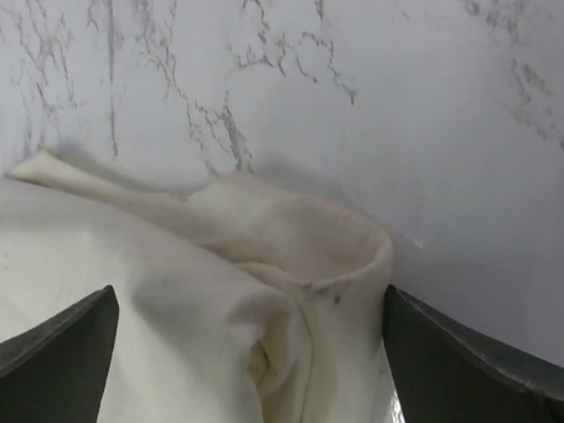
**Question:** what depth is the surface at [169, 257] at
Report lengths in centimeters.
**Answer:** 16.1

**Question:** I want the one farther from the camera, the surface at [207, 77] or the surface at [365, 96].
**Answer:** surface at [207, 77]

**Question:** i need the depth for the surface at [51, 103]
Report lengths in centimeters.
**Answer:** 26.5

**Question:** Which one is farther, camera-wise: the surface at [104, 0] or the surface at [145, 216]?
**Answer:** surface at [104, 0]

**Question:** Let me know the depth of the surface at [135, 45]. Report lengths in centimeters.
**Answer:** 22.1

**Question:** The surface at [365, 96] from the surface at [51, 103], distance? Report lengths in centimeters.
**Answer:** 19.0

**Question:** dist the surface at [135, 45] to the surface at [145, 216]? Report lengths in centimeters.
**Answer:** 8.1

